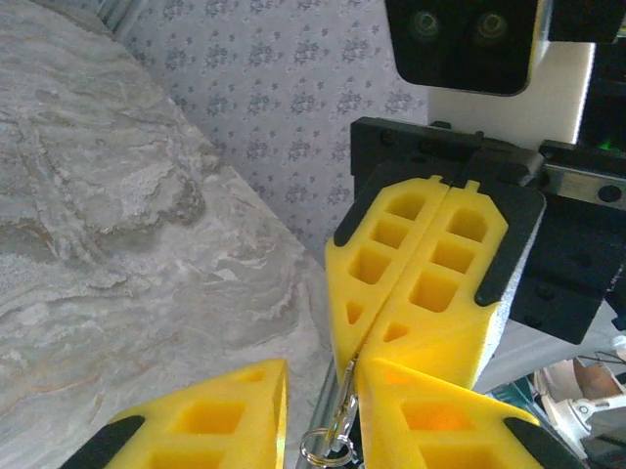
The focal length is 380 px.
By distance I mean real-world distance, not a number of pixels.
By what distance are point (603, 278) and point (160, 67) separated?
2.648ft

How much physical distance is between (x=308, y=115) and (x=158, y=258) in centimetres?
38.3

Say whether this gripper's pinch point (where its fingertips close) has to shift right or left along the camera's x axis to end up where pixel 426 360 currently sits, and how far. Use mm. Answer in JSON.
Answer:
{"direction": "right", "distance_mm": 24}

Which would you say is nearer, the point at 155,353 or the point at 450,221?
the point at 450,221

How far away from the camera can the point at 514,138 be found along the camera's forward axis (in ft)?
0.38

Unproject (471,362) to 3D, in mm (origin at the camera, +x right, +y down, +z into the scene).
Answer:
(37, 30, 88)

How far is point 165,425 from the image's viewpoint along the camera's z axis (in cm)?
6.2

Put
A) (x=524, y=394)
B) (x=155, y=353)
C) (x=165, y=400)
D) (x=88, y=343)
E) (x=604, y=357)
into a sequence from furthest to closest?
(x=524, y=394) > (x=604, y=357) > (x=155, y=353) > (x=88, y=343) > (x=165, y=400)

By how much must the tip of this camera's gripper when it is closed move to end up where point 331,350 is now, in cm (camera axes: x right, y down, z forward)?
(3.0, 14.7, 50.9)

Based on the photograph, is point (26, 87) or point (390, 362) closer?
point (390, 362)

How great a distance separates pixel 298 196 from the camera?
2.430 ft

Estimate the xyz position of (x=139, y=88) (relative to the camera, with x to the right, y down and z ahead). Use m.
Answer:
(-0.287, -0.245, 0.637)

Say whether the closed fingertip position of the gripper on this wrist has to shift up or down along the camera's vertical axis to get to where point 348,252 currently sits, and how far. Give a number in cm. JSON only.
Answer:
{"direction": "up", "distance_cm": 3.0}

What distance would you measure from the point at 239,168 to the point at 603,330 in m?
0.62

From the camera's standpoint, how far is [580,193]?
3.88 inches

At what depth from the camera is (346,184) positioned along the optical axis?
0.71 m

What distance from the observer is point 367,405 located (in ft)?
0.25

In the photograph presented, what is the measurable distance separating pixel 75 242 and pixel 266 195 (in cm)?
41.6

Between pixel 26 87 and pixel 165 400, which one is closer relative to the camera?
pixel 165 400

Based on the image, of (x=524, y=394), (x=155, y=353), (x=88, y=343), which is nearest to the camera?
(x=88, y=343)

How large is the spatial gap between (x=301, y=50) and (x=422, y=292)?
2.155 ft

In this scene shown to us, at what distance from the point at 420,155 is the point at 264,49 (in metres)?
0.64

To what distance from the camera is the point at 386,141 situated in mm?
138

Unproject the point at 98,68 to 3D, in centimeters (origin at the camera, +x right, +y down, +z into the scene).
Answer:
(-32.5, -25.3, 58.0)

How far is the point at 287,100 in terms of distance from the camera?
27.22 inches

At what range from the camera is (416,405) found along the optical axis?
0.07m

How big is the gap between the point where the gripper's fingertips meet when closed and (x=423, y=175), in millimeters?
66
